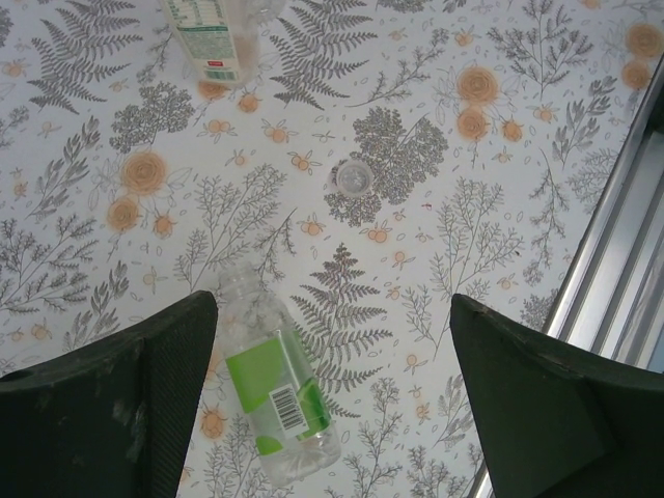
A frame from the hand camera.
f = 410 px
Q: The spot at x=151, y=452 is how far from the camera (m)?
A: 0.10 metres
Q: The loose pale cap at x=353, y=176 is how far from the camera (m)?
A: 0.37 metres
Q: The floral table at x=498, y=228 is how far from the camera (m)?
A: 0.37 metres
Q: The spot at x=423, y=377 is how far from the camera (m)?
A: 0.34 metres
